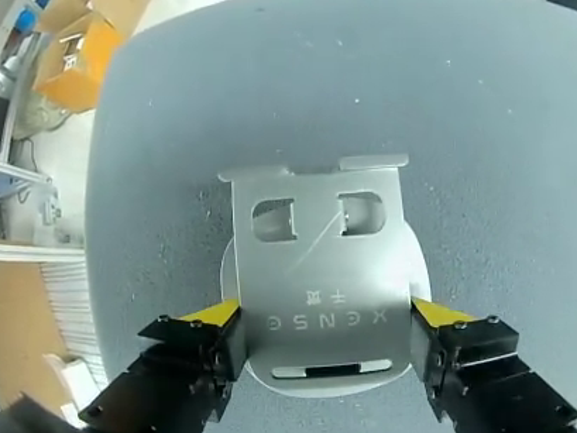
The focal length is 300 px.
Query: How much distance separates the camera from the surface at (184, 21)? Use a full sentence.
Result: Measured from the camera, the surface at (184, 21) is 185 mm away.
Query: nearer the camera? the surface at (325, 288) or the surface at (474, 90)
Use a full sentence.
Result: Weighing the surface at (325, 288) against the surface at (474, 90) for camera distance, the nearer is the surface at (325, 288).
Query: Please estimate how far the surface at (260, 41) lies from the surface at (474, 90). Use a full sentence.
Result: The direct distance between the surface at (260, 41) and the surface at (474, 90) works out to 144 mm.
